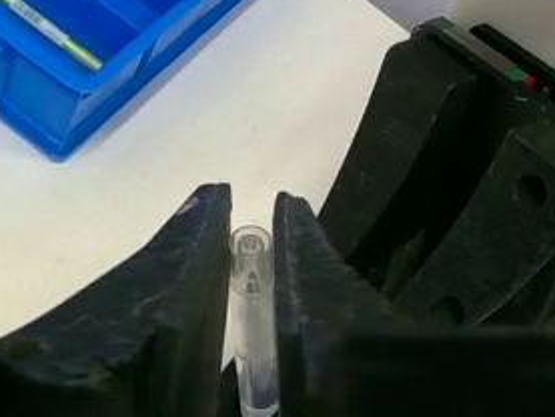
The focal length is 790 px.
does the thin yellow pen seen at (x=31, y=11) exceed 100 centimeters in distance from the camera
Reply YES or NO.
NO
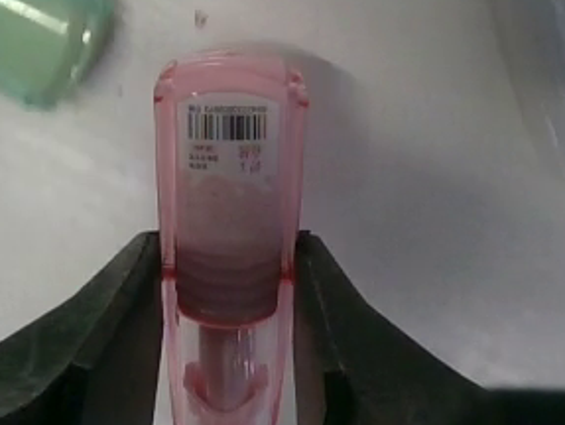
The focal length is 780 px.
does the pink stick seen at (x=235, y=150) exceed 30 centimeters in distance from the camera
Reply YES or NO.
NO
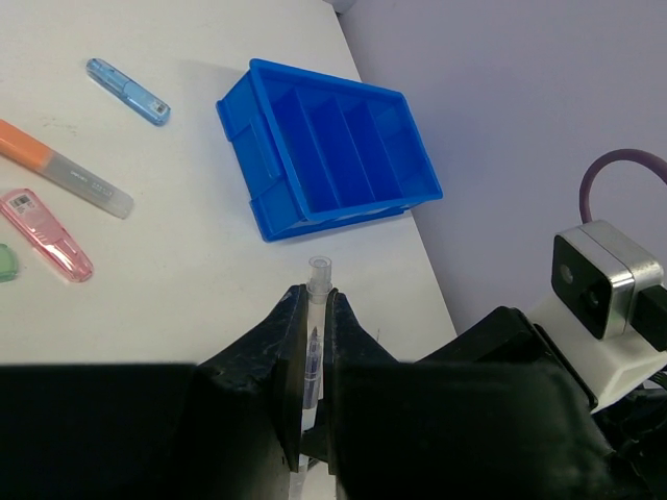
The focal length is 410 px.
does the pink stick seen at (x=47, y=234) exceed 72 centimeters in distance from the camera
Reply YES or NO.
NO
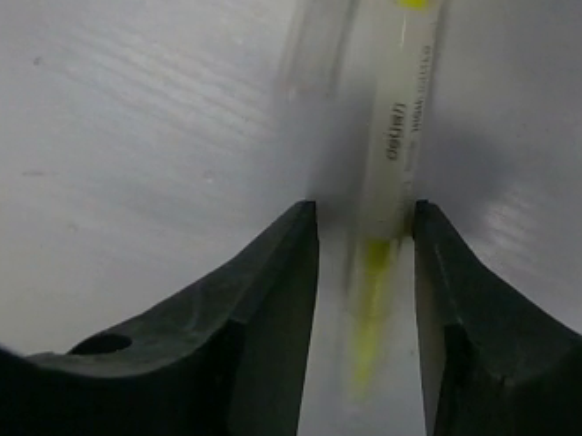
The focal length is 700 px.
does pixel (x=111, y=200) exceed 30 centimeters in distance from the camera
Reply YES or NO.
NO
